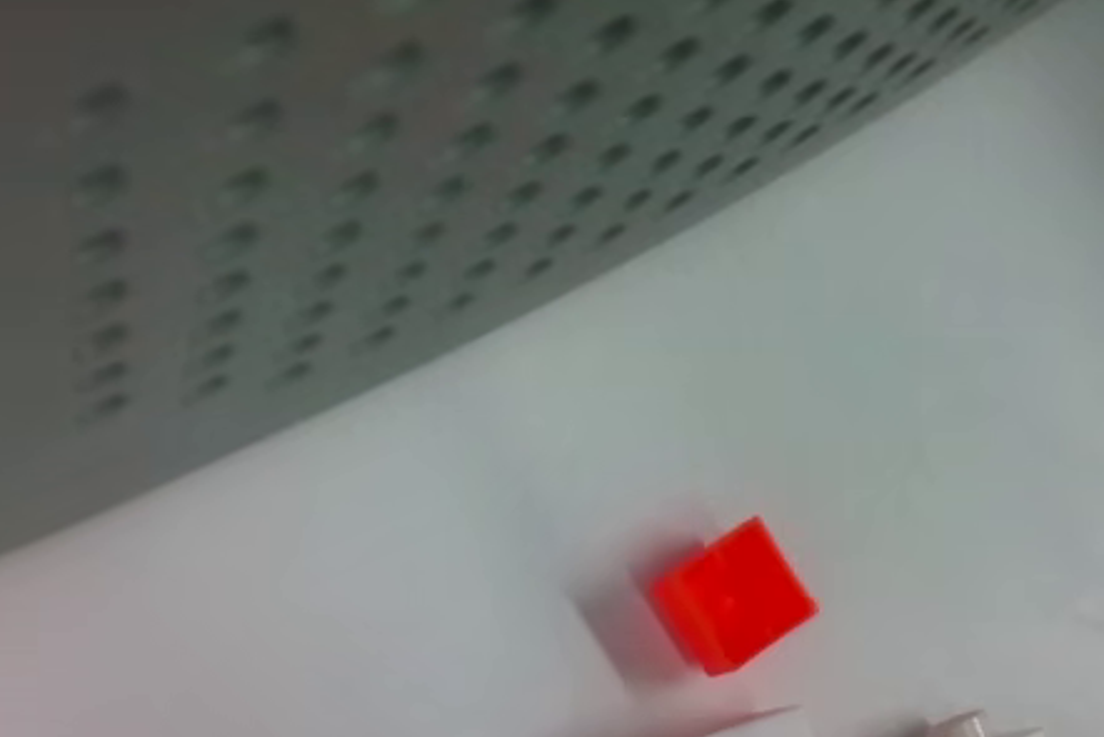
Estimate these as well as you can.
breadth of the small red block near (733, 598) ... 1.9 cm.
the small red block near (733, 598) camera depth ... 20.6 cm.
